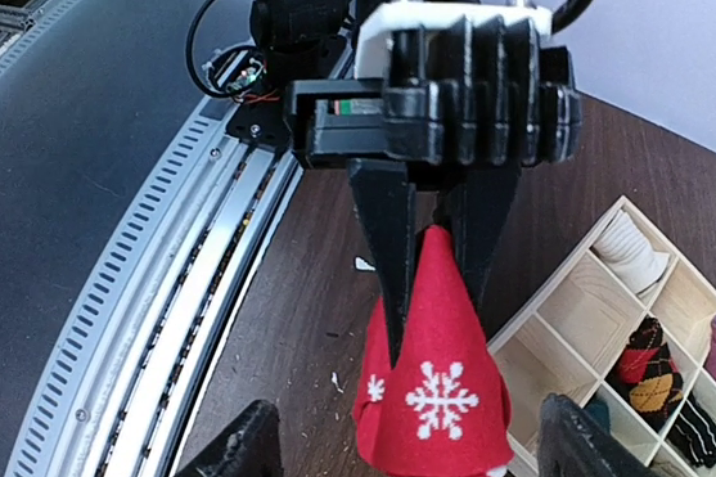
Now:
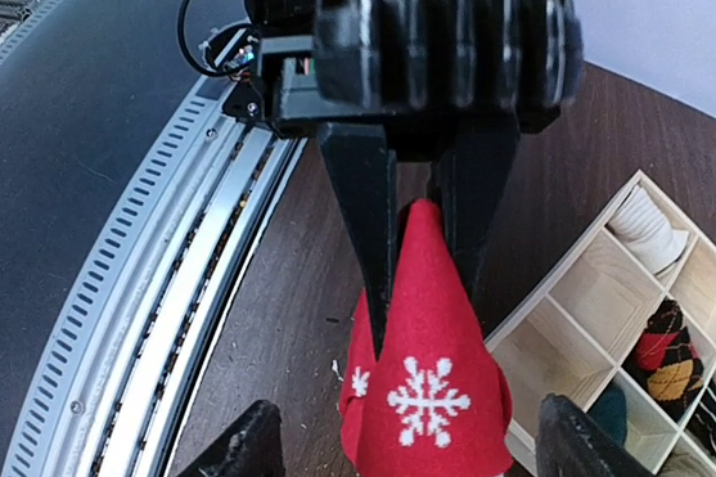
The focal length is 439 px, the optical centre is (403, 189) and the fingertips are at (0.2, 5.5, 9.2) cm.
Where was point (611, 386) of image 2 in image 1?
[595, 398]
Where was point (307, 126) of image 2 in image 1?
[337, 160]
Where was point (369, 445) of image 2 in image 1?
[388, 441]
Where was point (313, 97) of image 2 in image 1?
[343, 135]
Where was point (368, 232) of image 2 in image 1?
[389, 253]
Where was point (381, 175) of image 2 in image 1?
[402, 205]
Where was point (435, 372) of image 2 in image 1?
[449, 374]
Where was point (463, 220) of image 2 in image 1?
[472, 244]
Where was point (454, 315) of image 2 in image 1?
[464, 326]
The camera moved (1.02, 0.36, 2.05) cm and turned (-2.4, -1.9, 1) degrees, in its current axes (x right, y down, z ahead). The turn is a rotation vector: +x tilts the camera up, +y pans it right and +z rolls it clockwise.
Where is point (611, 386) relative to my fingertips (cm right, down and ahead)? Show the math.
Match in image 1: (595, 398)
Lens distortion: too large to triangulate
Depth by eye ≈ 28.0 cm
Right of the camera ≈ 15.5 cm
Down from the camera ≈ 14.7 cm
Offset = (right, down, depth) - fingertips = (15.5, 14.7, 28.0) - (0.2, 5.5, 9.2) = (15.3, 9.2, 18.8) cm
Between the fingers? no
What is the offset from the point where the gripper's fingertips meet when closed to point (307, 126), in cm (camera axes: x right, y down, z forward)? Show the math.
Match in image 1: (337, 160)
Lens distortion: small
With the camera's turn undone = (337, 160) rotated by (2.4, 1.9, -1) degrees = (351, 143)
Disparity in x = 351 - 307 = 44 px
Pixels from centre = 351 - 403 = -52 px
Depth = (focal length * move right - pixels from centre * move ahead) / disparity = (439 * 1.02 - (-52) * 2.05) / 44 = (447.78 - (-106.6)) / 44 = 554.38 / 44 = 12.6 cm
Right of the camera = (x - centre x) * depth / focal length = (307 - 403) * 12.6 / 439 = -2.8 cm
Down from the camera = (y - centre y) * depth / focal length = (126 - 189) * 12.6 / 439 = -1.8 cm
Offset = (right, down, depth) - fingertips = (-2.8, -1.8, 12.6) - (0.2, 5.5, 9.2) = (-3.0, -7.3, 3.4) cm
Between the fingers? no
